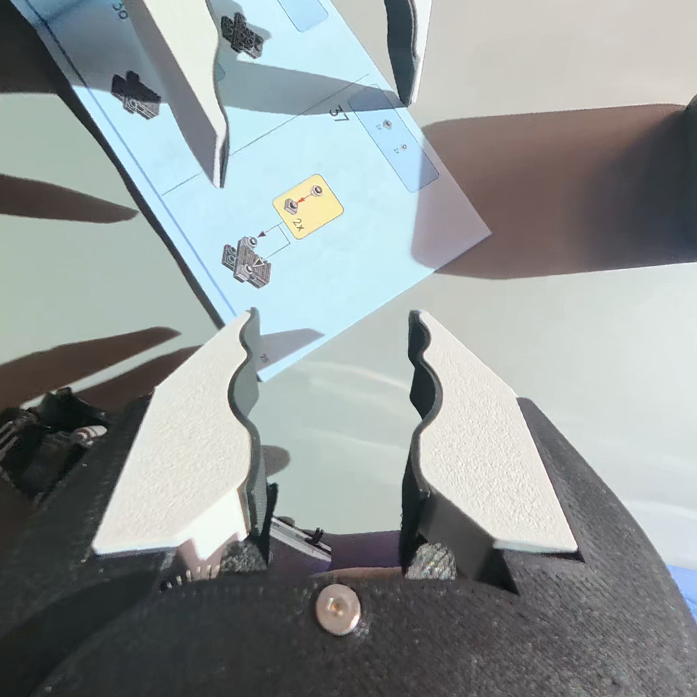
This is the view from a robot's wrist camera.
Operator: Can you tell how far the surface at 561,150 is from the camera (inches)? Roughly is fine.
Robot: Roughly 7 inches.
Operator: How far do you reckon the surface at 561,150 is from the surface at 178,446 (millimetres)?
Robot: Looks like 210 millimetres.
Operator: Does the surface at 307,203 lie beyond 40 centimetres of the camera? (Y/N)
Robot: N
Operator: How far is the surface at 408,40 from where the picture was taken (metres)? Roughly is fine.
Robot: 0.15 metres.
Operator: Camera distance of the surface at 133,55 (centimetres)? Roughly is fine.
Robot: The depth is 17 centimetres.
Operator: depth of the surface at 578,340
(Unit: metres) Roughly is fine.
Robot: Looks like 0.18 metres.
